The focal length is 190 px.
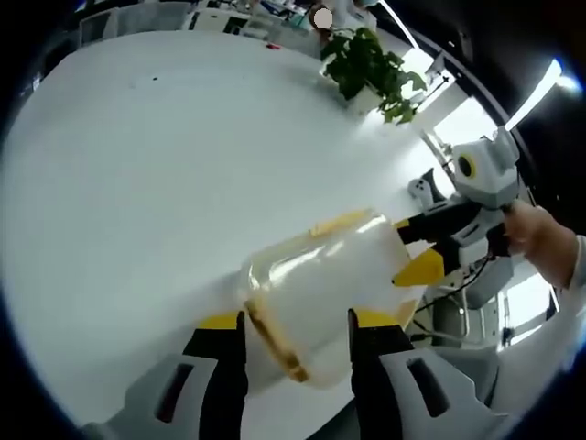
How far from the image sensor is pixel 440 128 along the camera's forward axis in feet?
11.904

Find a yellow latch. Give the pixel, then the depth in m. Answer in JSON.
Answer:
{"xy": [275, 342], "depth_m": 0.101}

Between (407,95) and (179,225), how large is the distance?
0.717m

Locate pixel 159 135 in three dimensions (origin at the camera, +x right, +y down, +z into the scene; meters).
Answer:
(-0.178, -0.110, 0.185)

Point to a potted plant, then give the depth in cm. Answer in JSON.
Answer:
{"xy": [371, 64], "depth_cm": 38.3}

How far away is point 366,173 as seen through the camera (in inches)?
15.38

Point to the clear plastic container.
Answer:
(316,284)

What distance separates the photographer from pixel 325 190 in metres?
0.291

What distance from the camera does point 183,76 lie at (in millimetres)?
257

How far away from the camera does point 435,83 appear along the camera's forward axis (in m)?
1.213

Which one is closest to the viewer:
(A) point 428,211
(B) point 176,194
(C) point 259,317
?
(C) point 259,317

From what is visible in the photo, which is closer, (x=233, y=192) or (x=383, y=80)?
(x=233, y=192)

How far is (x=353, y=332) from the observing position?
82mm

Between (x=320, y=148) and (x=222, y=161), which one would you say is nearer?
(x=222, y=161)

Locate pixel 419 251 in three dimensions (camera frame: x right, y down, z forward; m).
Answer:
(0.273, 0.069, 0.371)

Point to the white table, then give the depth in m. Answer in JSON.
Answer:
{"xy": [137, 165], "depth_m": 0.156}

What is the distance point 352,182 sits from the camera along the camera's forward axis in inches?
13.50

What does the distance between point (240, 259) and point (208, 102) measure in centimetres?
26.4

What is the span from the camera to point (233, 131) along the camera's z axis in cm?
25.2

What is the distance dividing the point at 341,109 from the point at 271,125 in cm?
35.0

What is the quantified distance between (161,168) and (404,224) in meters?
0.295
